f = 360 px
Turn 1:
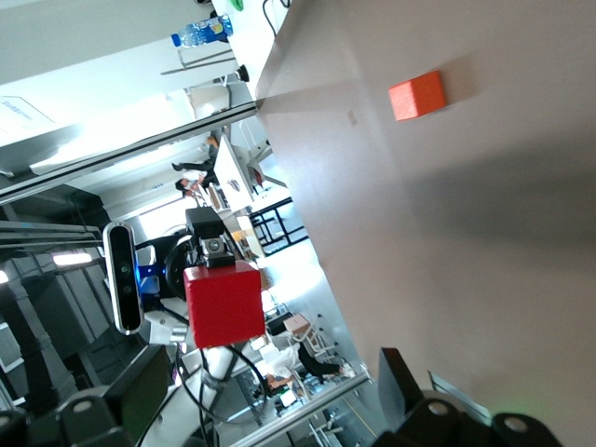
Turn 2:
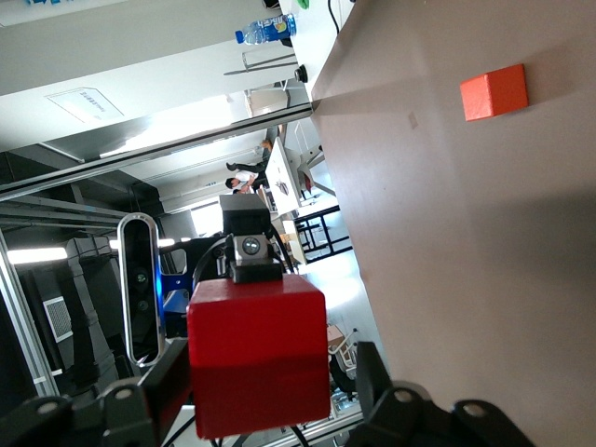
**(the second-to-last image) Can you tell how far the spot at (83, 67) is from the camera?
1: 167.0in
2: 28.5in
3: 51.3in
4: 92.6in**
4

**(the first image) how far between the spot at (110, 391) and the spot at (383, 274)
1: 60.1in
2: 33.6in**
2

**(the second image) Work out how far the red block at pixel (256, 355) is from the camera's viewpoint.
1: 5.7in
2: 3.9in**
1

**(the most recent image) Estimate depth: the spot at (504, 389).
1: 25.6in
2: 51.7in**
1

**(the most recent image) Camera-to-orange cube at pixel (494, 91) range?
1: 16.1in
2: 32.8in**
1

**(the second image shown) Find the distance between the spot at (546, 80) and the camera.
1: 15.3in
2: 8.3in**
1

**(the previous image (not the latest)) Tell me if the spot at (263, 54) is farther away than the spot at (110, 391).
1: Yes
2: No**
1

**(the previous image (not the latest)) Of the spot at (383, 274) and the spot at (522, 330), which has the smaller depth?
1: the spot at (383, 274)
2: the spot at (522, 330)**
2

